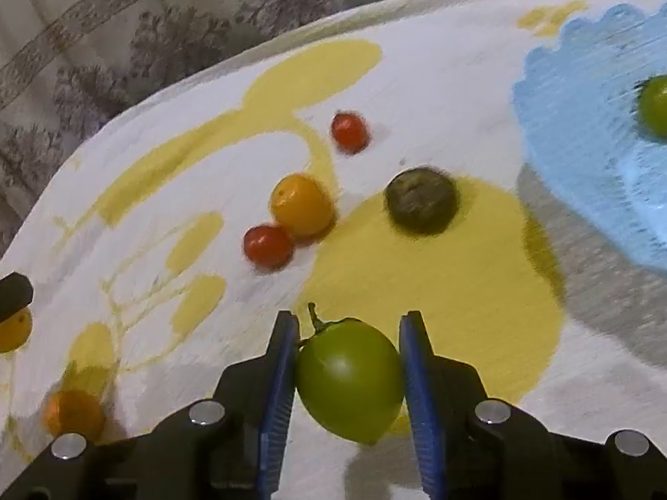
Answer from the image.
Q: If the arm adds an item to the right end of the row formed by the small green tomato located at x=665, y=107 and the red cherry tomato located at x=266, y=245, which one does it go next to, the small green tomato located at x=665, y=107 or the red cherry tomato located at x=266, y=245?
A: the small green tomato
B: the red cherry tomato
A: A
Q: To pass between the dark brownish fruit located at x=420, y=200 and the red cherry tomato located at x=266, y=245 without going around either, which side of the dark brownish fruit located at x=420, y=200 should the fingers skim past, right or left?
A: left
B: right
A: A
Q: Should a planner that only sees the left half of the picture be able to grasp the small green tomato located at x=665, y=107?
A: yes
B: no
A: B
